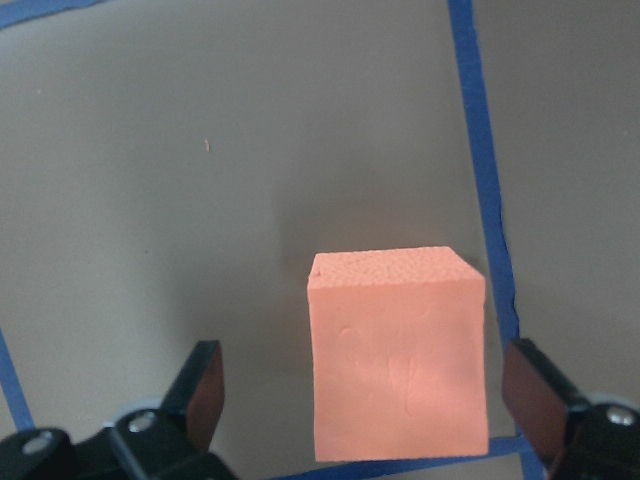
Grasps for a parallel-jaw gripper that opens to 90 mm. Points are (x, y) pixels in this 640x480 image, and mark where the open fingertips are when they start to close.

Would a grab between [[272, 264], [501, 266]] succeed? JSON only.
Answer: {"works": true}

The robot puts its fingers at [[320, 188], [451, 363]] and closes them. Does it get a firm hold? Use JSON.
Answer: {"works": false, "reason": "finger_hits_object"}

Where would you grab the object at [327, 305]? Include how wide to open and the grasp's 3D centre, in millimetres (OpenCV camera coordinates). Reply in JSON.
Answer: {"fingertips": [[290, 342], [491, 336]], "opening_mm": 80, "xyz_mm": [25, 40, 186]}

